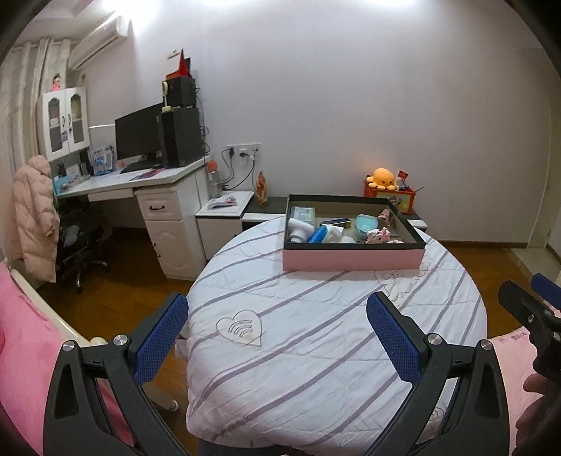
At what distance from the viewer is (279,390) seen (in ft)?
0.66

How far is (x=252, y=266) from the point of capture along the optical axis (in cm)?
40.5

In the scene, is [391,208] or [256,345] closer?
[256,345]

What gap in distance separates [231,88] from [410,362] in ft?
5.22

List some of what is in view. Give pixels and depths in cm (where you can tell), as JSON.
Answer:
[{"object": "pink block toy", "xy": [379, 236], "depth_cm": 40.5}, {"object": "round teal container", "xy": [367, 223], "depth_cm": 46.2}, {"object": "coppery cylinder", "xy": [385, 214], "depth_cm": 47.6}, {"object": "clear teal-tinted case", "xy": [304, 214]}, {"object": "pink-sided tray", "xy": [353, 259], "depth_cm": 37.1}, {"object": "round table", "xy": [316, 351], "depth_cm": 24.6}]

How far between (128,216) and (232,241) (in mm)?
2013

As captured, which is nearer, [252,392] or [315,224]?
[252,392]

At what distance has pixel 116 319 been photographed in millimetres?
1045

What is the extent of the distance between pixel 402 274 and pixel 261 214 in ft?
3.41

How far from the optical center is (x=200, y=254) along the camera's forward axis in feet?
4.55

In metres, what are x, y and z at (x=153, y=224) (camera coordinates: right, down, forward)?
(-0.747, -0.040, 1.179)

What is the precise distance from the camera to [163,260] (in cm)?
132.4

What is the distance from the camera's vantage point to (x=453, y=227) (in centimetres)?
147.9

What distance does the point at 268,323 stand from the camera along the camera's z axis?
290 millimetres

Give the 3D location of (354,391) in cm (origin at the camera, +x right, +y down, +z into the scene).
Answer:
(9.2, 18.6, 18.9)

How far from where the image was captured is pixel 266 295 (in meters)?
0.34

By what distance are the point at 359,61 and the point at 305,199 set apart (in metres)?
1.24

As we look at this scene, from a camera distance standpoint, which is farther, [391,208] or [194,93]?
[194,93]
